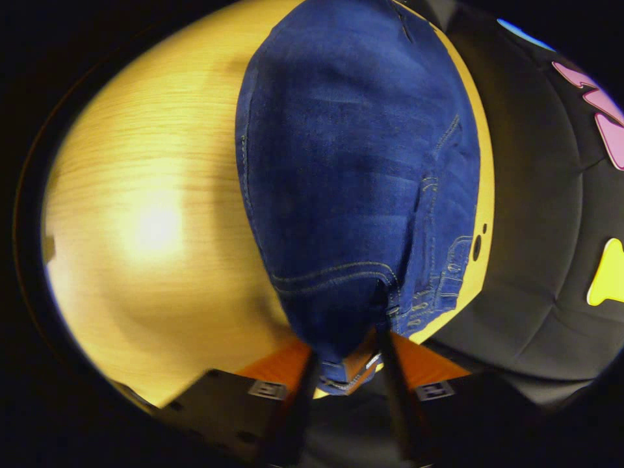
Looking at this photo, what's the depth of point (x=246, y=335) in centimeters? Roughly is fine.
Roughly 11 cm.
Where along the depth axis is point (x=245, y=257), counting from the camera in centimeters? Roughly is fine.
Roughly 11 cm.
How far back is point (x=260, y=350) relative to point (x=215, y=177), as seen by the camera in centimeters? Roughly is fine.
Roughly 2 cm.
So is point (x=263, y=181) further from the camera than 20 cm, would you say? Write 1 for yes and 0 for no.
0
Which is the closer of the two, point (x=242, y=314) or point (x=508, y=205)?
Point (x=242, y=314).
